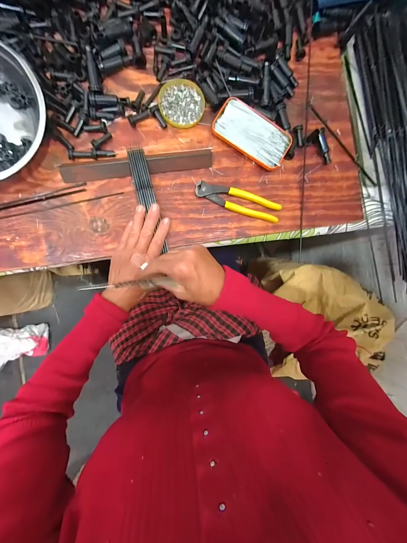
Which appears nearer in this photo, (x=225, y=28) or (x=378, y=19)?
(x=225, y=28)

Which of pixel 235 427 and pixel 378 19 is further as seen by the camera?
pixel 378 19

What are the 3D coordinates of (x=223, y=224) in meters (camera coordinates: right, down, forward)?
(0.039, -0.091, 0.429)

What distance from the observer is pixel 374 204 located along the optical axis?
0.477 metres

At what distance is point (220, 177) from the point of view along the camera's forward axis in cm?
42.9

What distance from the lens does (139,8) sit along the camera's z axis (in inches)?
16.06

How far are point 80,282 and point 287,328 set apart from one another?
1.075 m

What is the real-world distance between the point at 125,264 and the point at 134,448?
0.842ft

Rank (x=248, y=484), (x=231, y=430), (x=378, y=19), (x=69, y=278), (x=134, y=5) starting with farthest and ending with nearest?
(x=69, y=278) → (x=378, y=19) → (x=134, y=5) → (x=231, y=430) → (x=248, y=484)

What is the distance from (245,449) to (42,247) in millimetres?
425

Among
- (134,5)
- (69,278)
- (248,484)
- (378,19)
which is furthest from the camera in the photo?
(69,278)

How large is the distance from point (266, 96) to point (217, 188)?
192mm

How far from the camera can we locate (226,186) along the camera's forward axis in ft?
1.419

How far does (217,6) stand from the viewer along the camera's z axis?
0.422 metres

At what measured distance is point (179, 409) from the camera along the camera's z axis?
0.869ft

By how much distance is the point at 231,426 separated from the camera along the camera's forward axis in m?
0.219

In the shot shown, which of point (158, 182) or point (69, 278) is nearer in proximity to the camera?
point (158, 182)

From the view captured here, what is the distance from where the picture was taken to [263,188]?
1.458 feet

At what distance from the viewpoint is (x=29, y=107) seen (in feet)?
1.257

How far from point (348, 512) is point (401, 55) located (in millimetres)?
730

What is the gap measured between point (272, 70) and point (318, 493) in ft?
1.964

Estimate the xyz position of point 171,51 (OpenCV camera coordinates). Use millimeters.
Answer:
(-60, -408, 413)

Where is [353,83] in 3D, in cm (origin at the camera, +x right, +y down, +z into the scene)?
(31.5, -39.4, 46.9)
